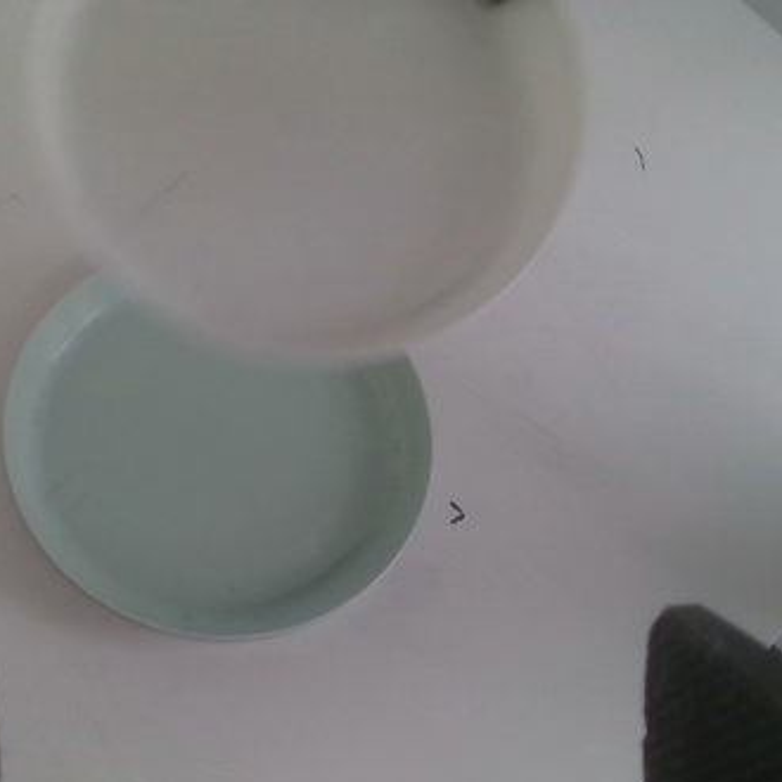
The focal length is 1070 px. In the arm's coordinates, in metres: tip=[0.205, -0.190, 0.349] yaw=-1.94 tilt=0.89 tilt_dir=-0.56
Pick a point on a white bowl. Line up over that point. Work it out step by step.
White bowl: at (304, 164)
Going straight down, the gripper lands: below the picture
Error right in the picture ≈ 0.039 m
Error up in the picture ≈ 0.229 m
Picture right, in the arm's axes = (cos(yaw), sin(yaw)) = (cos(-1.94), sin(-1.94)) = (-0.361, -0.933)
Picture up, in the arm's axes = (-sin(yaw), cos(yaw)) = (0.933, -0.361)
Move = error right × picture right + error up × picture up = 0.039 × (-0.361, -0.933) + 0.229 × (0.933, -0.361) = (0.200, -0.119) m
Target = tip + move = (0.205, -0.190) + (0.200, -0.119) = (0.405, -0.309) m
Distance to move = √(0.200² + (-0.119)²) = 0.233 m
Already lined up (within 0.02 m)? 0.233 ≥ 0.02, so no
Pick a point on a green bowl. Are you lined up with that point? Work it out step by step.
Green bowl: at (221, 475)
Going straight down, the gripper lands: below the picture
Error right in the picture ≈ 0.034 m
Error up in the picture ≈ 0.186 m
Picture right, in the arm's axes = (cos(yaw), sin(yaw)) = (cos(-1.94), sin(-1.94)) = (-0.361, -0.933)
Picture up, in the arm's axes = (-sin(yaw), cos(yaw)) = (0.933, -0.361)
Move = error right × picture right + error up × picture up = 0.034 × (-0.361, -0.933) + 0.186 × (0.933, -0.361) = (0.161, -0.099) m
Target = tip + move = (0.205, -0.190) + (0.161, -0.099) = (0.366, -0.289) m
Distance to move = √(0.161² + (-0.099)²) = 0.189 m
Lined up (within 0.02 m)? 0.189 ≥ 0.02, so no
